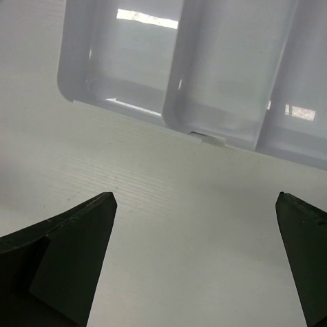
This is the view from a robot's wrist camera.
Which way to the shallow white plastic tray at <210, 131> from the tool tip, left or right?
right
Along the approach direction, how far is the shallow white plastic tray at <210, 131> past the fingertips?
about 10.5 cm
